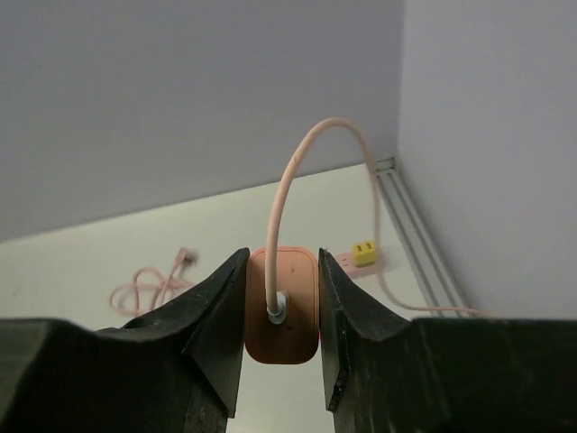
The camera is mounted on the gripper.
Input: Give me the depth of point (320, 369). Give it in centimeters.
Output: 58.3 cm.
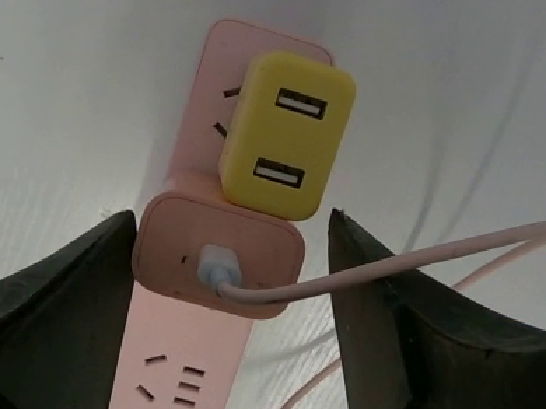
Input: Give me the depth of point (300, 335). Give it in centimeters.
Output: 22.6 cm.
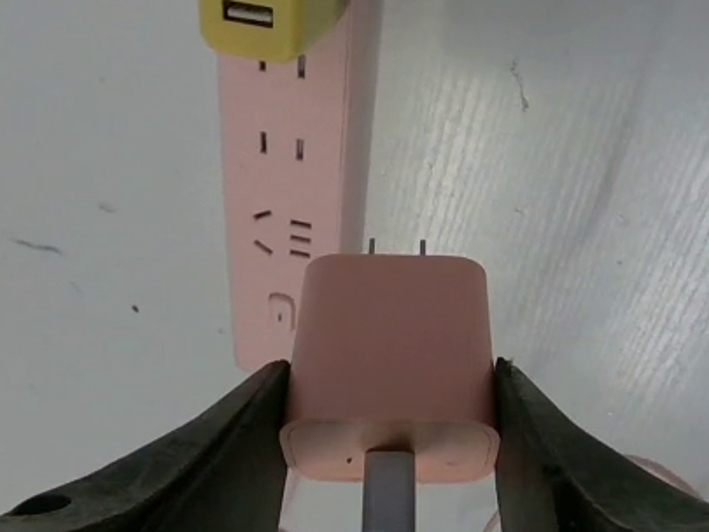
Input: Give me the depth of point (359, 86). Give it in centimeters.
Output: 23.3 cm.
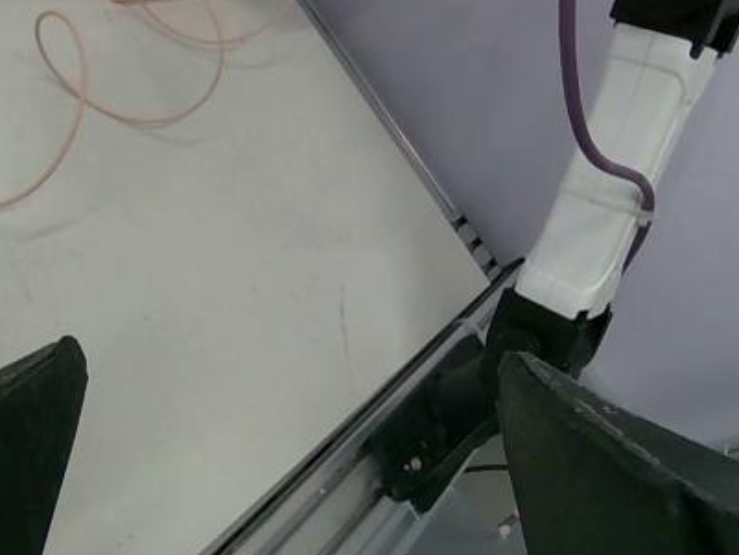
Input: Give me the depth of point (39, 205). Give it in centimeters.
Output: 43.9 cm.
